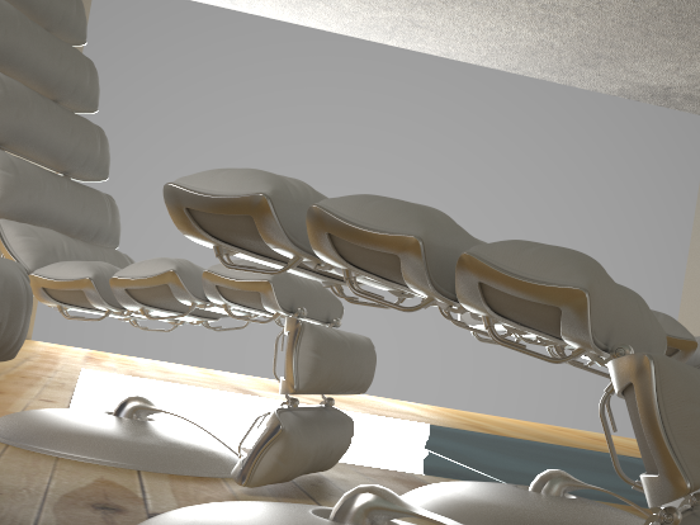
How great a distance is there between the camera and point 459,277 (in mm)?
1029

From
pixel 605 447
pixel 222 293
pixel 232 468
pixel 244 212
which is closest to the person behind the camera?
pixel 244 212

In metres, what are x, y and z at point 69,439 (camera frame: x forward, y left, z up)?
(1.94, 0.49, -0.31)

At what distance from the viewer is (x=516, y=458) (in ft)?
12.7

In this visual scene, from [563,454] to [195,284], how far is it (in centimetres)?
296

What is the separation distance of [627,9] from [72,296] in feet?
17.0

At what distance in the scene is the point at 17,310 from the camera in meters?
1.21

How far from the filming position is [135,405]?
214 cm

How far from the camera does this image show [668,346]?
6.10 feet

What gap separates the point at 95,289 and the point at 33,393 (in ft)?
4.32

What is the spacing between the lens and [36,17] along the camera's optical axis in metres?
2.39

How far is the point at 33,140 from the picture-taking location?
2184mm

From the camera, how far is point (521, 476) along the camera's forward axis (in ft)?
10.4

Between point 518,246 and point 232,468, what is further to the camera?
point 232,468

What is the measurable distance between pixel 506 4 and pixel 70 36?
4.59m

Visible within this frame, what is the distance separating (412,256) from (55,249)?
1.16 meters

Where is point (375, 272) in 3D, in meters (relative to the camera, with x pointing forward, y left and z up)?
(1.14, -0.03, -0.01)

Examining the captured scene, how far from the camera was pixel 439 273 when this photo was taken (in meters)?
1.09

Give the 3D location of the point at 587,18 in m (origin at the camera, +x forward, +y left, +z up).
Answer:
(6.74, -1.40, 1.44)

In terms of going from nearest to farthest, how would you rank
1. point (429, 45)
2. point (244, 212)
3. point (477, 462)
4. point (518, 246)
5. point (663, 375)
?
1. point (663, 375)
2. point (518, 246)
3. point (244, 212)
4. point (477, 462)
5. point (429, 45)

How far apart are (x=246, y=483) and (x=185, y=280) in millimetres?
363

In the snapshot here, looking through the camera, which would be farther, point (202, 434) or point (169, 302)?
point (202, 434)

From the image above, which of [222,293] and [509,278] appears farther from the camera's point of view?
[222,293]
